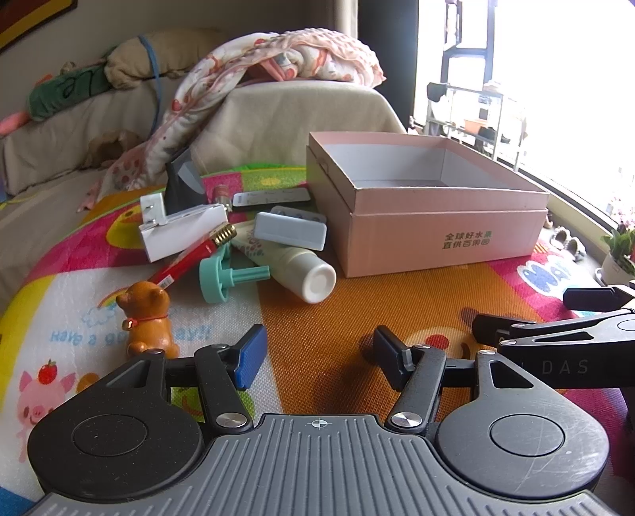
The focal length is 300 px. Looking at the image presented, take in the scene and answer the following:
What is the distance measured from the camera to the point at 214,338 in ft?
0.546

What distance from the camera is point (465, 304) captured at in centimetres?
19.3

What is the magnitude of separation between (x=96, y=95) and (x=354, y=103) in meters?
0.973

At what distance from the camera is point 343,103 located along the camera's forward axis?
415 millimetres

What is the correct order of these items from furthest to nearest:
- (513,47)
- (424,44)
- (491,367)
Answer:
(424,44) > (513,47) > (491,367)

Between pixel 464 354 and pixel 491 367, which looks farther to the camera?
pixel 464 354

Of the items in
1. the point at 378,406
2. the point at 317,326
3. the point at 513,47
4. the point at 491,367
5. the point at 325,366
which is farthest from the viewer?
the point at 513,47

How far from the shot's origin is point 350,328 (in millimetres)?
177

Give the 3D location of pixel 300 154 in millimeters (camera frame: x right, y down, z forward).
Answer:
(-29, -171, 448)

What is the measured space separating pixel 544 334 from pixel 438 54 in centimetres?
351.8

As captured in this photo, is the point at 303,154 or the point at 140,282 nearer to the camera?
the point at 140,282

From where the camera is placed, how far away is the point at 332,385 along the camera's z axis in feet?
0.472

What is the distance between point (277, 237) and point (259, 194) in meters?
0.153

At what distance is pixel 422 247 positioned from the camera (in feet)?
0.705

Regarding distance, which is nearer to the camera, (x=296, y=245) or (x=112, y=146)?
(x=296, y=245)

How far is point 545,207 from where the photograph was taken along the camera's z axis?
0.215m

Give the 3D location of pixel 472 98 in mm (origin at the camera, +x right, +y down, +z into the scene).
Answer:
(1356, -1450, 2071)

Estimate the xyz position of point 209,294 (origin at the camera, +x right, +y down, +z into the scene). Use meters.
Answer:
(-0.067, 0.020, 0.175)

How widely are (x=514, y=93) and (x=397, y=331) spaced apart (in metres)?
2.247

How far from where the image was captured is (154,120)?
83.9 cm

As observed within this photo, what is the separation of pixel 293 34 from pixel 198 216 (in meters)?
0.378

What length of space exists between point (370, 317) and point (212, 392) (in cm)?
12.9

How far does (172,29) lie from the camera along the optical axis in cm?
74.5
